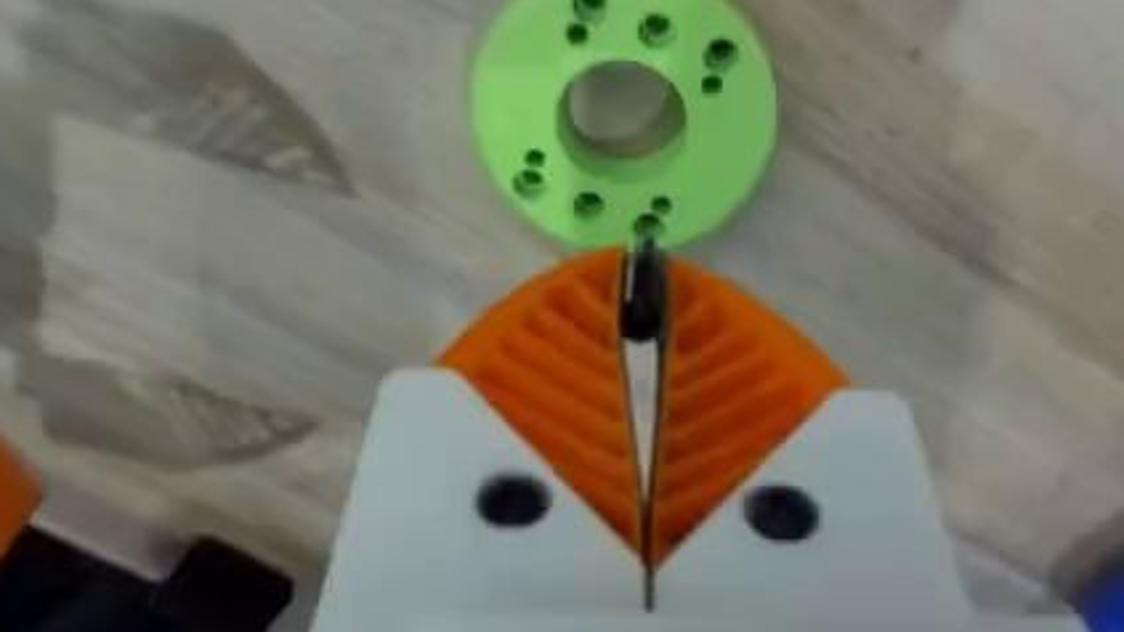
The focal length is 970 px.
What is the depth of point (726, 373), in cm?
17.1
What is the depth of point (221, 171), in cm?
31.4
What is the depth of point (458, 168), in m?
0.310
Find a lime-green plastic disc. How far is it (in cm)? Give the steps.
Pixel: (620, 9)
Endpoints: (471, 102), (774, 102)
Apparent size = 774 - 471 = 303 px
Physical size ~ 8.6 cm
Depth = focal length * physical size / apparent size = 970 * 8.6 / 303 = 27.5 cm
